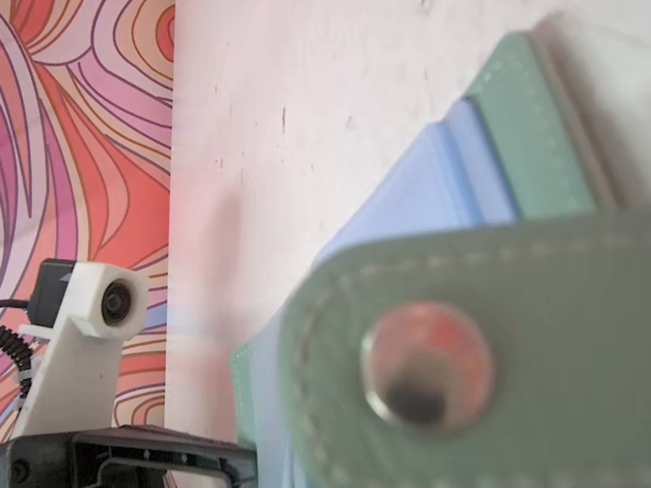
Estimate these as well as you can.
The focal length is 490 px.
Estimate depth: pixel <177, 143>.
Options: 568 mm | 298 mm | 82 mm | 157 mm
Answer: 568 mm
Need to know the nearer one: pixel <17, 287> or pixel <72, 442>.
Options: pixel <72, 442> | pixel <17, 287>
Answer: pixel <72, 442>
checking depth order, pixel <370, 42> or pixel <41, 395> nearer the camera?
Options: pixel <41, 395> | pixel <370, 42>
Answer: pixel <370, 42>
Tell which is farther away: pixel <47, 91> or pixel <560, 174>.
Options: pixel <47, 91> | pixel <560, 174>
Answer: pixel <47, 91>
